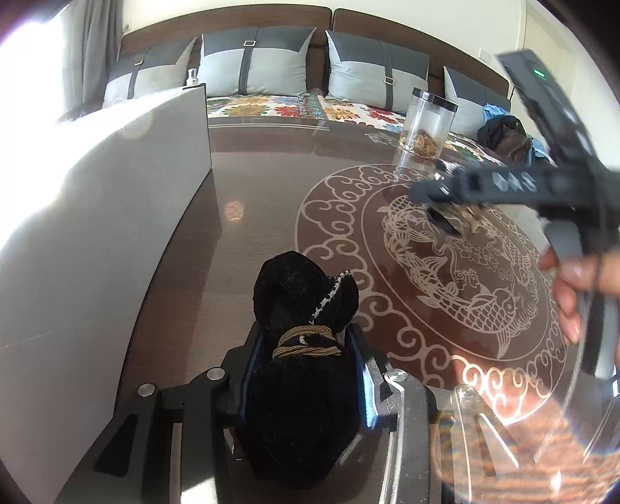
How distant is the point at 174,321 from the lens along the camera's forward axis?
0.126 meters

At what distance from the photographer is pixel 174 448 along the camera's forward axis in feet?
0.276

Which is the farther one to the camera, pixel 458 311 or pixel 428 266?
pixel 428 266

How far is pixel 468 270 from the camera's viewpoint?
180mm

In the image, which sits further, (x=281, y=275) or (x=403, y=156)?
(x=403, y=156)

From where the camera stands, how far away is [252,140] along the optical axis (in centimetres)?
30.4

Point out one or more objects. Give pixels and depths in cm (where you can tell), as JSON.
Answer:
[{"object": "grey flat board", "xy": [97, 217]}, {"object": "black fluffy scrunchie", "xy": [300, 407], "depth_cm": 7.4}]

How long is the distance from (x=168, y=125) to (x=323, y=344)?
0.569ft

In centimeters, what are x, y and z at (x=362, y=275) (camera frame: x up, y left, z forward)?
(-0.4, -4.1, 16.4)

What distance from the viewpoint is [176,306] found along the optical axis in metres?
0.133

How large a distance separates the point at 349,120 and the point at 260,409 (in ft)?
2.700

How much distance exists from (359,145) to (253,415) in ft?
1.210

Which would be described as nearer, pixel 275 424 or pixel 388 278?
pixel 275 424

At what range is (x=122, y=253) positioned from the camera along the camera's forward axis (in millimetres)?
104

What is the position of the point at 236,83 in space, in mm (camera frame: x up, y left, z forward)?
(834, 306, 806)

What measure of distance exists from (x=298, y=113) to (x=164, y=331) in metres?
0.761

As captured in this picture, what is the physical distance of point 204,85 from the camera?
0.166 metres

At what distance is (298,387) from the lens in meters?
0.078
